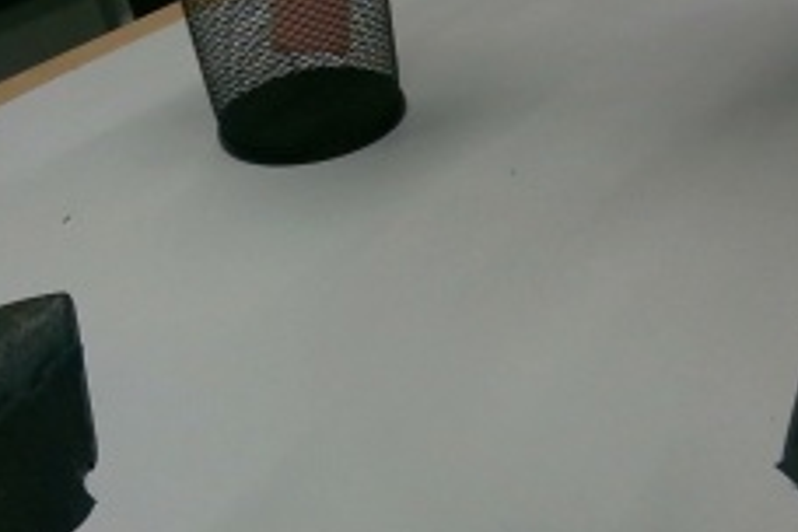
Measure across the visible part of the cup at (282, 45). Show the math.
True size ≈ 7.8 cm
Edges: (199, 58), (393, 30)
Apparent size = √((393 - 199)² + (58 - 30)²) = 196 px
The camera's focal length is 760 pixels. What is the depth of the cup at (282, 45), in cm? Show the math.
Depth = focal length · true size / apparent size = 760 · 7.8 / 196 = 30.2 cm
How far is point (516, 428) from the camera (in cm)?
18.9
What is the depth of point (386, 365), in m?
0.21
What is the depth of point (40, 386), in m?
0.08
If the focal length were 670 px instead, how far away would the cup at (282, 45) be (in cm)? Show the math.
Depth = focal length · true size / apparent size = 670 · 7.8 / 196 = 26.7 cm
